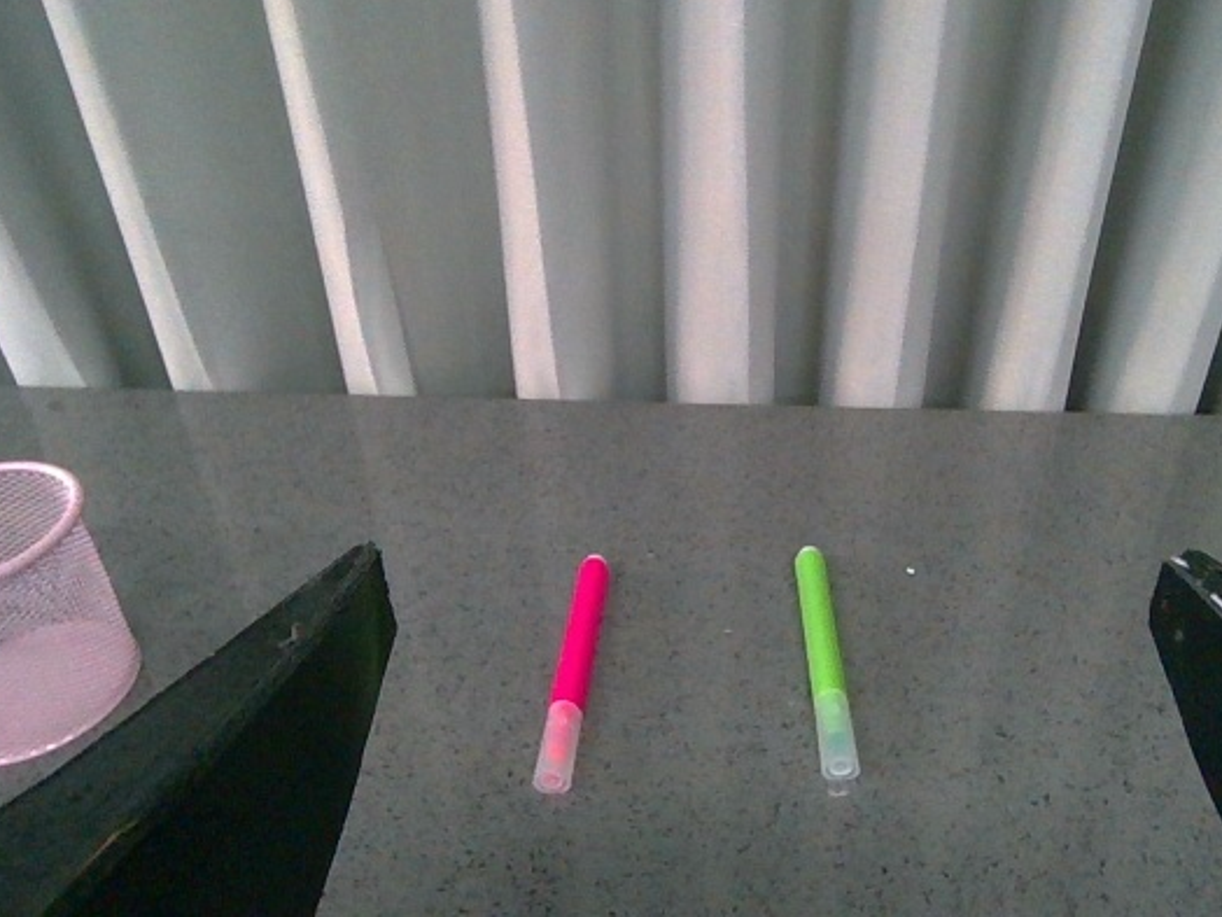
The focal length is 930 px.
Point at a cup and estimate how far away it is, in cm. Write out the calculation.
Position in the image: (19, 610)
Edge pixels: (36, 463), (36, 757)
Size in the image = 757 - 463 = 294 px
True size ~ 12.6 cm
Distance = focal length * true size / size in the image = 930 * 12.6 / 294 = 39.9 cm
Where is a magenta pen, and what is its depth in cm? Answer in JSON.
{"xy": [574, 668], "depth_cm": 42.7}
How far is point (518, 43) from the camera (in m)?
0.527
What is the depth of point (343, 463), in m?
0.595
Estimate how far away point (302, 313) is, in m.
0.691
